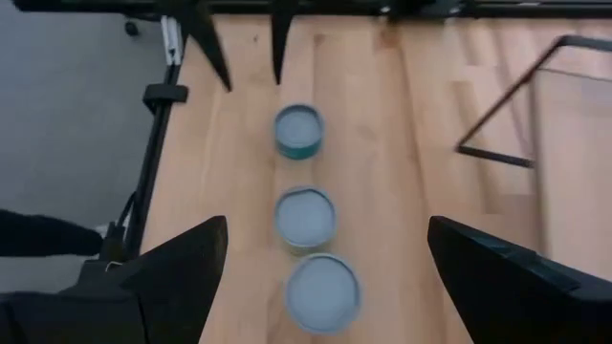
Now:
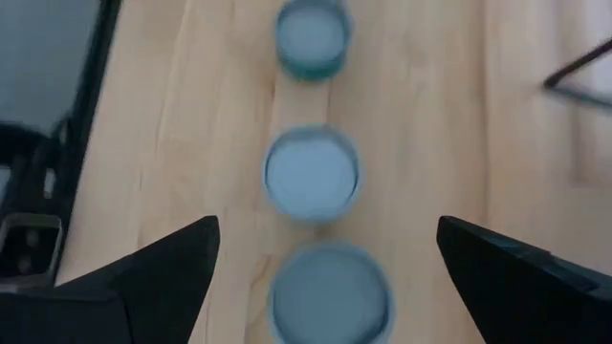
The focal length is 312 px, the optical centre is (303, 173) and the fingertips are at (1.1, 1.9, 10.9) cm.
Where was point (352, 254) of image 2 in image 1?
[334, 260]
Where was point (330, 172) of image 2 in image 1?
[318, 214]
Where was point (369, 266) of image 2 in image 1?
[345, 266]
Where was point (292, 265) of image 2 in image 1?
[297, 270]
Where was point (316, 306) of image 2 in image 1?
[315, 295]
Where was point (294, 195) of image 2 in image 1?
[295, 231]
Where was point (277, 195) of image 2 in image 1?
[285, 232]
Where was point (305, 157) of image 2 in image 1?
[301, 206]
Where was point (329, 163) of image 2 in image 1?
[317, 208]
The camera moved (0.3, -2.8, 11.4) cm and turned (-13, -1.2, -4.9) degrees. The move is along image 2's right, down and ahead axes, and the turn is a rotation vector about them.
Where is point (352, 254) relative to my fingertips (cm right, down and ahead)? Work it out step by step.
Same point in image 1: (334, 260)
Lens distortion: small
With the camera's turn undone = (334, 260) rotated by (13, 1.2, 4.9) degrees = (335, 190)
Shift in y = 190 − 254 = -64 px
Pixels from centre = 190 − 173 = 17 px
Depth = (focal length × move down − pixels from centre × move ahead) / shift = (312 × (-2.8) − 17 × 11.4) / (-64) = (-873.6 − 193.8) / (-64) = -1067.4 / (-64) = 16.7 cm
Right of the camera = (x − centre x) × depth / focal length = (352 − 303) × 16.7 / 312 = 2.6 cm
Down from the camera = (y − centre y) × depth / focal length = (254 − 173) × 16.7 / 312 = 4.3 cm
Offset = (right, down, depth) − fingertips = (2.6, 4.3, 16.7) − (1.1, 1.9, 10.9) = (1.5, 2.4, 5.8) cm
Between the fingers? no
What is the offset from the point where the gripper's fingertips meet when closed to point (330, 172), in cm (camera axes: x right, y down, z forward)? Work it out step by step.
Same point in image 1: (318, 214)
Lens distortion: small
With the camera's turn undone = (318, 214) rotated by (13, 1.2, 4.9) degrees = (324, 144)
Shift in y = 144 − 172 = -28 px
Pixels from centre = 144 − 173 = -29 px
Depth = (focal length × move down − pixels from centre × move ahead) / shift = (312 × (-2.8) − (-29) × 11.4) / (-28) = (-873.6 − (-330.6)) / (-28) = -543 / (-28) = 19.4 cm
Right of the camera = (x − centre x) × depth / focal length = (330 − 303) × 19.4 / 312 = 1.7 cm
Down from the camera = (y − centre y) × depth / focal length = (172 − 173) × 19.4 / 312 = -0.1 cm
Offset = (right, down, depth) − fingertips = (1.7, -0.1, 19.4) − (1.1, 1.9, 10.9) = (0.6, -2.0, 8.5) cm
Between the fingers? no
